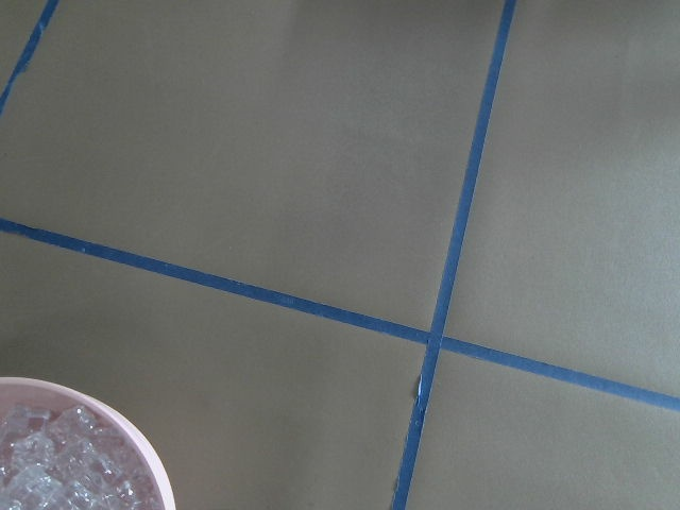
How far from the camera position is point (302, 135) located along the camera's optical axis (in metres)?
0.422

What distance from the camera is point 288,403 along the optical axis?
14.66 inches

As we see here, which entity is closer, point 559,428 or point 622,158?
point 559,428

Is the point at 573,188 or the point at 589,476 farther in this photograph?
the point at 573,188

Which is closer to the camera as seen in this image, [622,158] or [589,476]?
[589,476]

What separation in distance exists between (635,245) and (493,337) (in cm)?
14.8

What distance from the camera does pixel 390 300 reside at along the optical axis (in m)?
0.393

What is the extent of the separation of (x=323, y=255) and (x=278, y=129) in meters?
0.118

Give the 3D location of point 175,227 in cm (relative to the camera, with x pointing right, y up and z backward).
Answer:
(-13.4, 2.1, -39.9)

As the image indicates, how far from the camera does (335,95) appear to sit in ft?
1.416

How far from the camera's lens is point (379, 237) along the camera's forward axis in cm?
40.5

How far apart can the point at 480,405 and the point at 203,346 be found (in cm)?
21.8

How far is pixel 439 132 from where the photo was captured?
0.428 m

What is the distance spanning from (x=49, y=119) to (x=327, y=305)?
0.931 feet

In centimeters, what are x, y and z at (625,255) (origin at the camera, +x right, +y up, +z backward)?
(23.7, -0.2, -41.0)

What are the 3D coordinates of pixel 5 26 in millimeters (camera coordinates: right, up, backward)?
(-298, 202, -434)

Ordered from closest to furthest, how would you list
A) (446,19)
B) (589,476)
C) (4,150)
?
(589,476), (4,150), (446,19)

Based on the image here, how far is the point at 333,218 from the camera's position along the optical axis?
40.6 cm

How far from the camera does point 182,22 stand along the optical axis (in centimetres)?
44.2

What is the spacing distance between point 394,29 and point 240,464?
391 mm

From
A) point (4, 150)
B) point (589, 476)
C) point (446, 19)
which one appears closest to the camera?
point (589, 476)

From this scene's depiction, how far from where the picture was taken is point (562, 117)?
0.436m

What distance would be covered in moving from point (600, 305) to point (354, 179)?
0.227 meters
